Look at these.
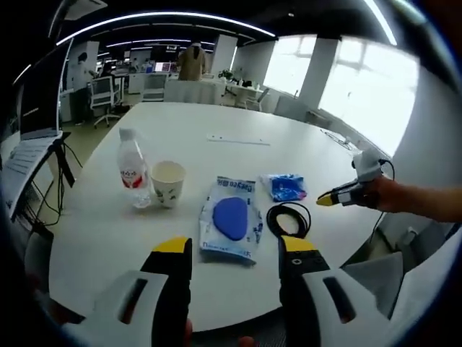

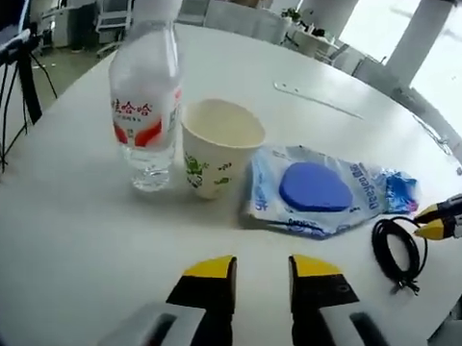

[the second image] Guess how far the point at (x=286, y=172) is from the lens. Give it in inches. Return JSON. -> {"estimate_in": 9.7}
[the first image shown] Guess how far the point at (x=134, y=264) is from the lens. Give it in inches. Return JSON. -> {"estimate_in": 7.2}
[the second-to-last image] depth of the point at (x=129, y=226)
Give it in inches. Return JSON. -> {"estimate_in": 9.3}
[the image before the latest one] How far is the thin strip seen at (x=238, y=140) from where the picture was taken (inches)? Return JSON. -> {"estimate_in": 26.0}
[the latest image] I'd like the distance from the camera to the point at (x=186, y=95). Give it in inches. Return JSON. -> {"estimate_in": 13.3}
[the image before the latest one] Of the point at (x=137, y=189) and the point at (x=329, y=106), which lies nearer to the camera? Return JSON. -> {"estimate": "point at (x=137, y=189)"}
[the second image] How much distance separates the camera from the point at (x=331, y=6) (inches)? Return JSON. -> {"estimate_in": 140.2}
